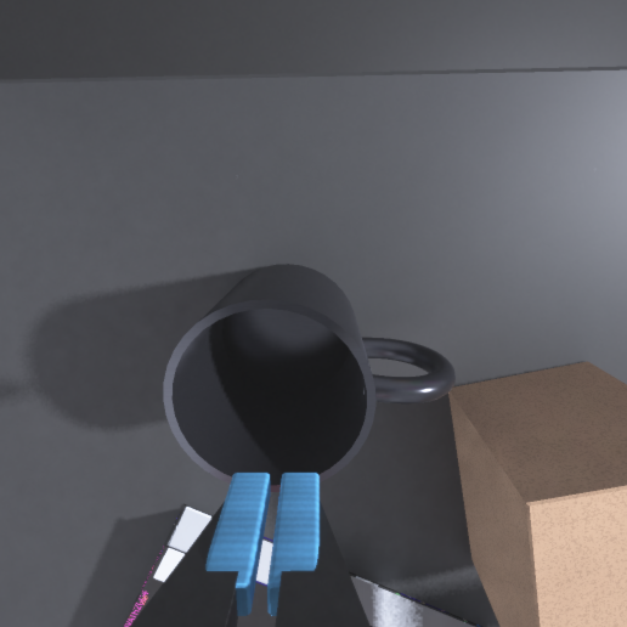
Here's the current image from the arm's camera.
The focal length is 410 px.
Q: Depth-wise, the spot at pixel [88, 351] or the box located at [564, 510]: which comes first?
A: box located at [564, 510]
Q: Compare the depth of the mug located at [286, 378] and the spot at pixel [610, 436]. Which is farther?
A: mug located at [286, 378]
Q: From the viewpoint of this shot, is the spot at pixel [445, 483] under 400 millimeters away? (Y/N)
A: Y.
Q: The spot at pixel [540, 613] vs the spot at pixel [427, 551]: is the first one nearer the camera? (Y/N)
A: Y.
